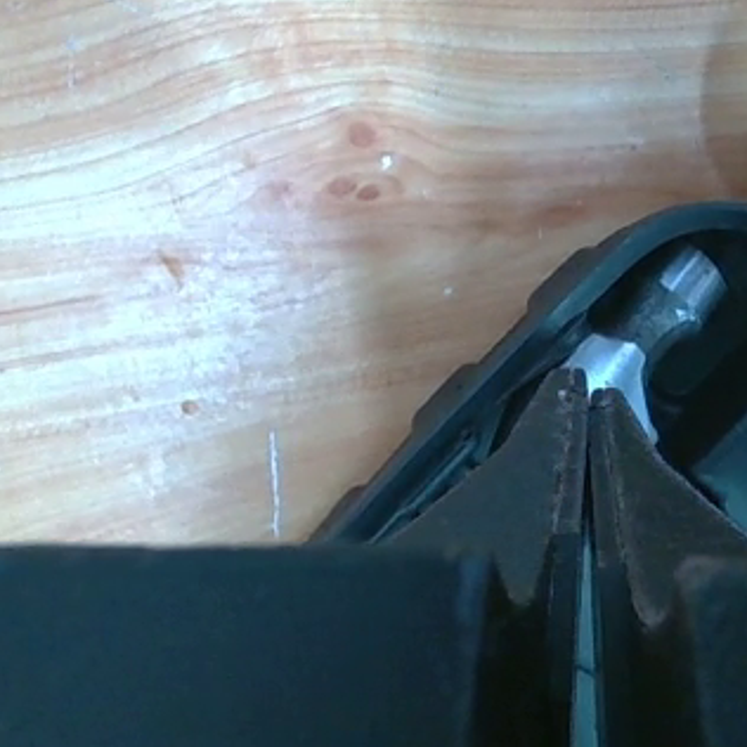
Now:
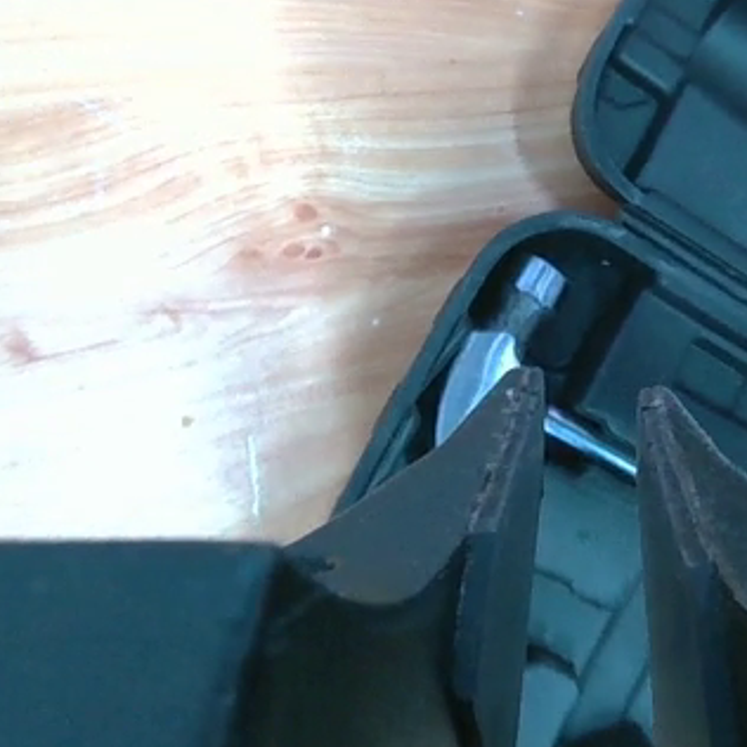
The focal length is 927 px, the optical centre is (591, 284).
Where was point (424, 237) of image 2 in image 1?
[524, 180]
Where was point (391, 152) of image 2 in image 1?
[485, 55]
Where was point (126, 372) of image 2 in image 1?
[108, 339]
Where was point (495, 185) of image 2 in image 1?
[626, 113]
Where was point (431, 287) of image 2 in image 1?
[528, 249]
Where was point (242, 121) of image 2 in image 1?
out of view
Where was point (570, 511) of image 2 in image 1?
hidden
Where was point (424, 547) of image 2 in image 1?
on the gripper
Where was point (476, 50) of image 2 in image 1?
out of view
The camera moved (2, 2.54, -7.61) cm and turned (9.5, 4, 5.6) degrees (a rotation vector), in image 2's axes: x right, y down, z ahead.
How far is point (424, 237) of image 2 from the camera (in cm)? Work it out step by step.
In image 1: (524, 180)
Lens distortion: small
With the camera's turn undone = (524, 180) rotated by (-9.5, -4, -5.6) degrees = (457, 344)
Parallax in y = 344 - 237 = 107 px
Pixels from centre = 344 - 284 = 60 px
Depth = (focal length · move down - pixels from centre · move ahead) / parallax = (927 · 2.54 - 60 · (-7.61)) / 107 = (2354.58 - (-456.6)) / 107 = 2811.18 / 107 = 26.3 cm
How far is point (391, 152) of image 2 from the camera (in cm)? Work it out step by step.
In image 1: (485, 55)
Lens distortion: small
With the camera's turn undone = (485, 55) rotated by (-9.5, -4, -5.6) degrees = (408, 226)
Parallax in y = 226 - 152 = 74 px
Pixels from centre = 226 - 284 = -58 px
Depth = (focal length · move down - pixels from centre · move ahead) / parallax = (927 · 2.54 - (-58) · (-7.61)) / 74 = (2354.58 - 441.38) / 74 = 1913.2 / 74 = 25.9 cm
